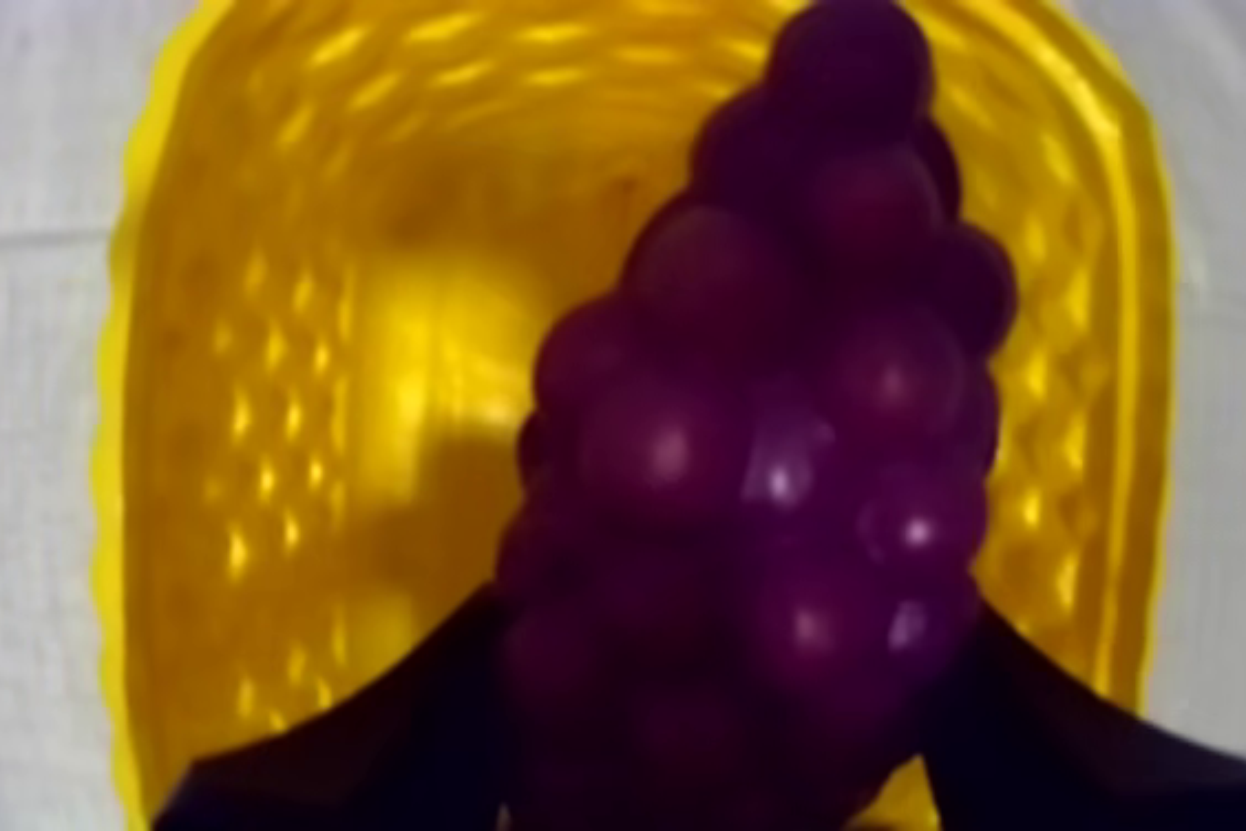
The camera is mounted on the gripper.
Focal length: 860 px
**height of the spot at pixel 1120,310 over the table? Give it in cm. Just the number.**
8.5

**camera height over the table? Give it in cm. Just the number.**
22.6

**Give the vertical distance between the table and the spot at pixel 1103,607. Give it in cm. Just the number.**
8.7

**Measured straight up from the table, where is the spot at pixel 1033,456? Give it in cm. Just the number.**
6.2

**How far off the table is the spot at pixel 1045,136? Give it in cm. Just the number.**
7.7

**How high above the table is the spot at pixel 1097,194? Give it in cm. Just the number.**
8.3

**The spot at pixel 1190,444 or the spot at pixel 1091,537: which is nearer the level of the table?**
spot at pixel 1190,444

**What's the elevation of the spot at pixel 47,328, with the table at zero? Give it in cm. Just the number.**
0.0

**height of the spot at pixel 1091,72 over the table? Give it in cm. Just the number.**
9.5

